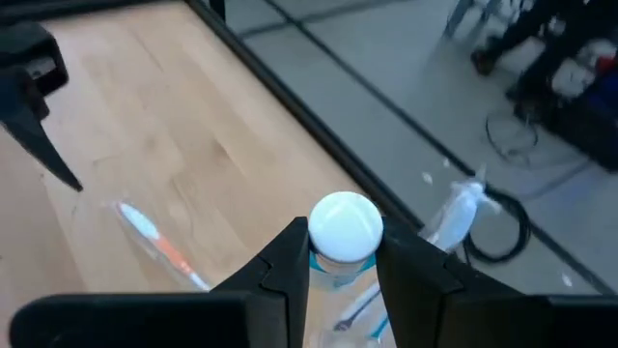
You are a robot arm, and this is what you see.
Operator: A robot must reject the incorrect claim about distance to the camera. Which does it reject: the white cap @ (346, 227) is nearer or the toothbrush @ (136, 217) is nearer?
Robot: the toothbrush is nearer
Operator: Tallying items from right to left across the image, does the white cap @ (346, 227) get tallied before the toothbrush @ (136, 217)?
Robot: yes
Operator: Numbering the items starting from the image's left edge, which gets number 1, the toothbrush @ (136, 217) or the white cap @ (346, 227)?
Robot: the toothbrush
